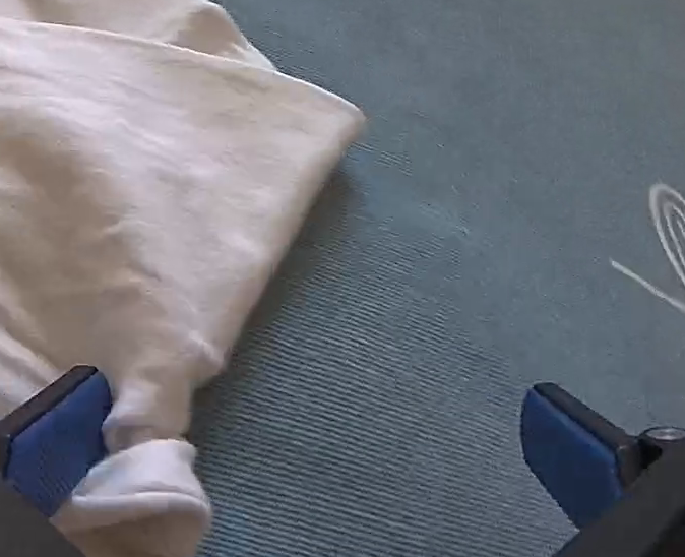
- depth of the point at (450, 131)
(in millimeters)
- About 256 mm.
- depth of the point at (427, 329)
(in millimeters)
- About 208 mm.
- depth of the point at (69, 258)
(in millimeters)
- About 162 mm.
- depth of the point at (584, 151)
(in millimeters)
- About 278 mm.
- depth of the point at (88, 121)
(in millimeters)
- About 183 mm.
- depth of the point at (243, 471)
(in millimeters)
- About 168 mm.
